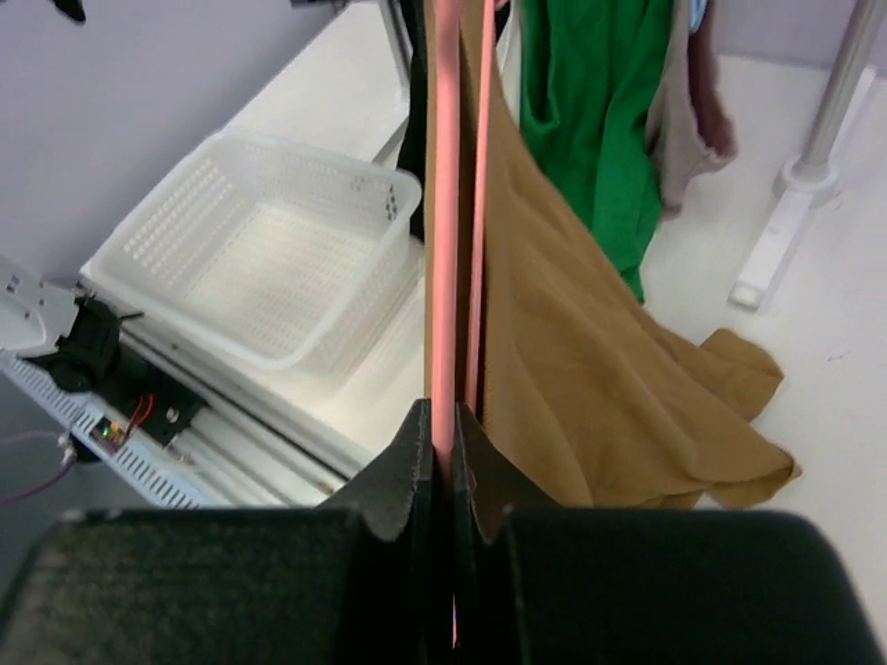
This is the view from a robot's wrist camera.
Does the white basket at pixel (x=269, y=245) measure less than 800 millimetres from side to side?
[1] No
[2] Yes

2

What's the distance from my viewpoint to the white basket at pixel (x=269, y=245)?
[1] 1291 millimetres
[2] 736 millimetres

2

The green garment at pixel (x=592, y=51) — depth?
[1] 1555 millimetres
[2] 2710 millimetres
[3] 892 millimetres
[4] 512 millimetres

4

